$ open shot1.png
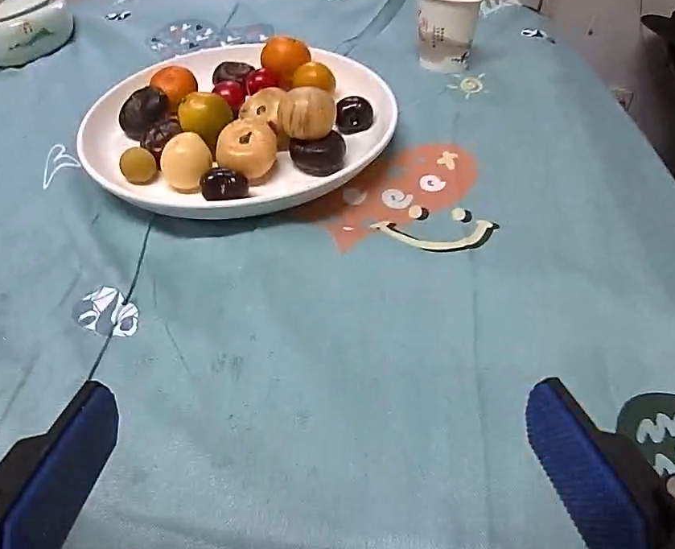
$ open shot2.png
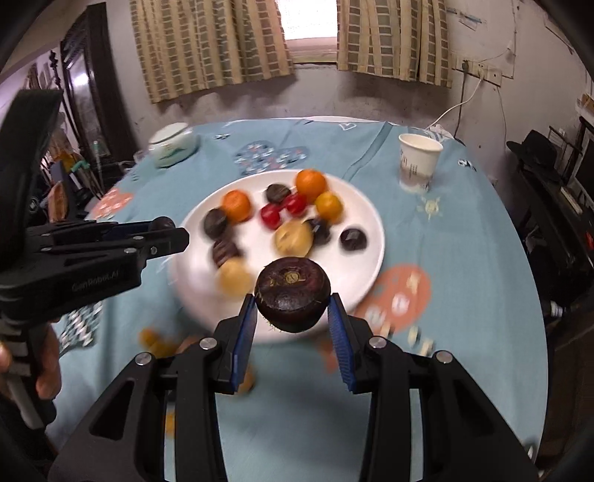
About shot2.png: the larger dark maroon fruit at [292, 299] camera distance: 11.0 centimetres.
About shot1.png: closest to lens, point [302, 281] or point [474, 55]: Point [302, 281].
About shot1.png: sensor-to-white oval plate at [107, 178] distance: 32.1 centimetres.
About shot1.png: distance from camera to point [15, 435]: 20.9 centimetres.
